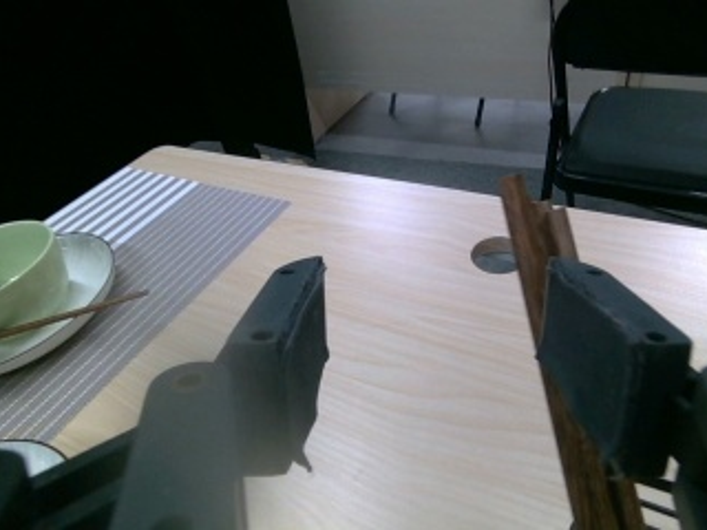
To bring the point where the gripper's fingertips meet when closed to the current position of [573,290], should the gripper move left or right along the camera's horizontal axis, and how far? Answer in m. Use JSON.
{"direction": "right", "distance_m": 0.022}

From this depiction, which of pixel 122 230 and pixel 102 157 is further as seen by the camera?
pixel 102 157

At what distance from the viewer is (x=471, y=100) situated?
208.3 cm

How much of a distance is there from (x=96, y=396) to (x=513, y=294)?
13.52 inches

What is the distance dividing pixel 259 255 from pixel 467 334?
0.751 feet

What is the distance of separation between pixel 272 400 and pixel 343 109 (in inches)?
89.02

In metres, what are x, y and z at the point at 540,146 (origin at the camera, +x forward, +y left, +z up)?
(1.728, -0.694, 0.440)

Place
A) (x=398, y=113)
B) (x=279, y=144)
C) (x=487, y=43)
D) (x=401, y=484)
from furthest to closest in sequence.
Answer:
(x=398, y=113), (x=279, y=144), (x=487, y=43), (x=401, y=484)

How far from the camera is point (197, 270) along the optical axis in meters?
0.492

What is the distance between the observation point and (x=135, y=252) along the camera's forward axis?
0.536 m

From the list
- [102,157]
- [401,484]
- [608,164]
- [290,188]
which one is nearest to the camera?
[401,484]

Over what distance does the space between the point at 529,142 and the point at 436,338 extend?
5.269ft

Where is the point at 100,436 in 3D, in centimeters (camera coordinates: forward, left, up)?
(36.7, 18.5, -12.6)

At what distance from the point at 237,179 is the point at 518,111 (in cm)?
165.7

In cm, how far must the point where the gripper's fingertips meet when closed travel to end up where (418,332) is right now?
27.0

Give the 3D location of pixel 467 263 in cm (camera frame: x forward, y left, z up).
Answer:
(42.0, -10.2, 0.1)

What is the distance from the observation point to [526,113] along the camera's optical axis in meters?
1.921

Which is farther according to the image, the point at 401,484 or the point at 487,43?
the point at 487,43

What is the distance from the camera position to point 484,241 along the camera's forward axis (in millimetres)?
438

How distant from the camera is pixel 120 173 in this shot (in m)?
0.690

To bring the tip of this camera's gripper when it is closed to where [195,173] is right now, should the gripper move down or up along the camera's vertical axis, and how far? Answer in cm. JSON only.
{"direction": "up", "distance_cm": 12.7}

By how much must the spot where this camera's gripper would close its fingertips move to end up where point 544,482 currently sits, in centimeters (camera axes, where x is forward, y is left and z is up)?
(16.2, -9.5, -12.2)

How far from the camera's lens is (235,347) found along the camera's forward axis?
0.240 feet

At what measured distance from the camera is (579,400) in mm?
83

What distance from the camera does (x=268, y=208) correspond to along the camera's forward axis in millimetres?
550

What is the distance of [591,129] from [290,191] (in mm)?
703
